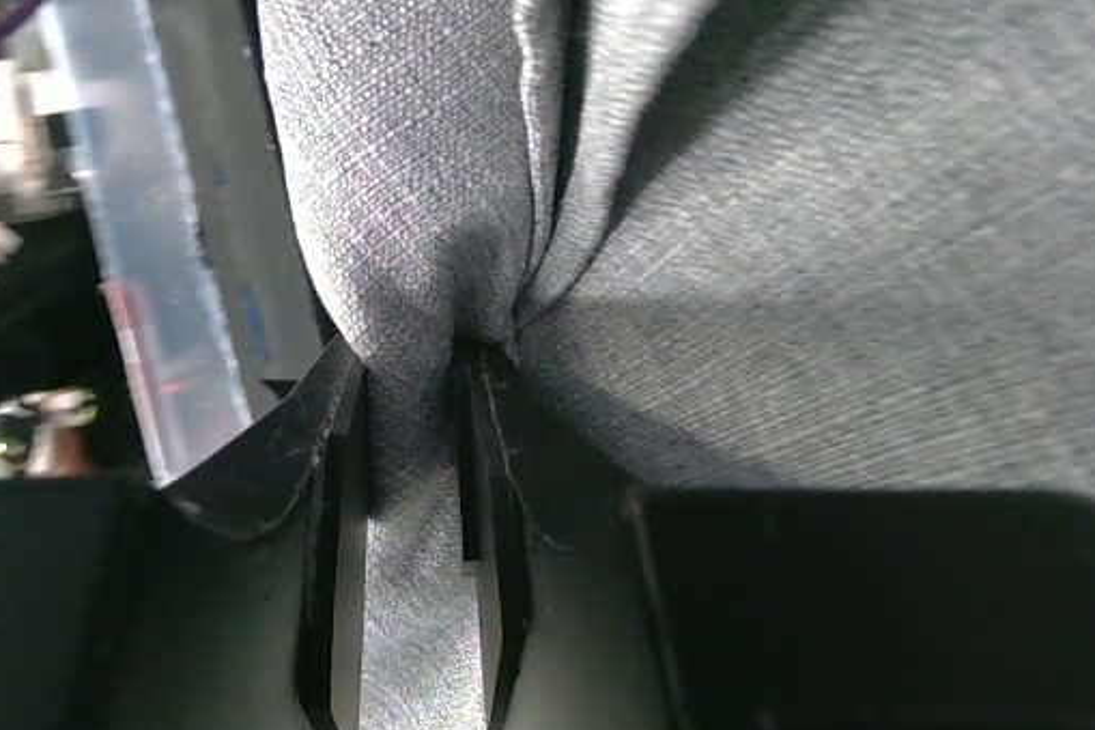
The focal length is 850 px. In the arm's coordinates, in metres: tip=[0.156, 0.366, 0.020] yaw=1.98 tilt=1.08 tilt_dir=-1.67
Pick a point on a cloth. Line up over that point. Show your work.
Cloth: pixel (691, 63)
Where the gripper would land: (477, 341)
Offset right in the picture ≈ 0.043 m
Offset up in the picture ≈ 0.059 m
Picture right, in the arm's axes = (cos(yaw), sin(yaw)) = (cos(1.98), sin(1.98)) = (-0.398, 0.917)
Picture up, in the arm's axes = (-sin(yaw), cos(yaw)) = (-0.917, -0.398)
Move = offset right × picture right + offset up × picture up = 0.043 × (-0.398, 0.917) + 0.059 × (-0.917, -0.398) = (-0.071, 0.016) m
Goal = tip + move = (0.156, 0.366) + (-0.071, 0.016) = (0.085, 0.382) m
Length of the move = √((-0.071)² + 0.016²) = 0.073 m
Already lined up (within 0.02 m)? 0.073 ≥ 0.02, so no
